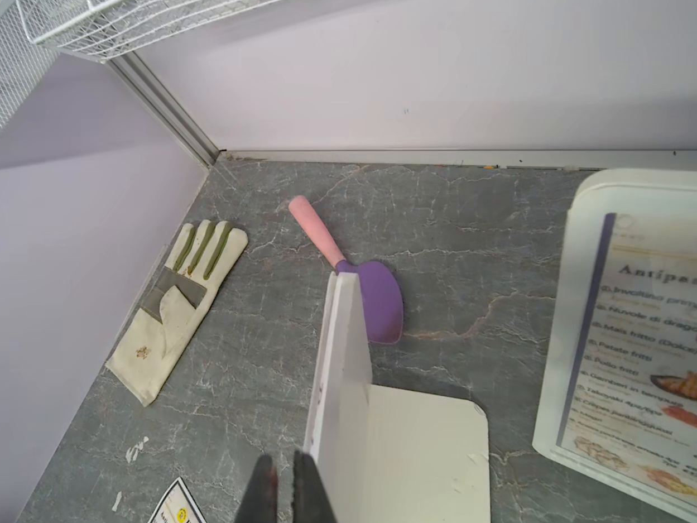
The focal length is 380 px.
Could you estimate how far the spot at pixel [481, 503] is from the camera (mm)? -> around 293 mm
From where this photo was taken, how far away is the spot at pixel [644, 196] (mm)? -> around 146 mm
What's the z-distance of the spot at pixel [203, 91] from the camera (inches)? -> around 21.5 in
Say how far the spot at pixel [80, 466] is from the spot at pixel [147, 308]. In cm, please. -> around 21.3 cm
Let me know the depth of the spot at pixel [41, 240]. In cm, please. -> around 45.9 cm
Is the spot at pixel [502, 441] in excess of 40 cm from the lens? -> no
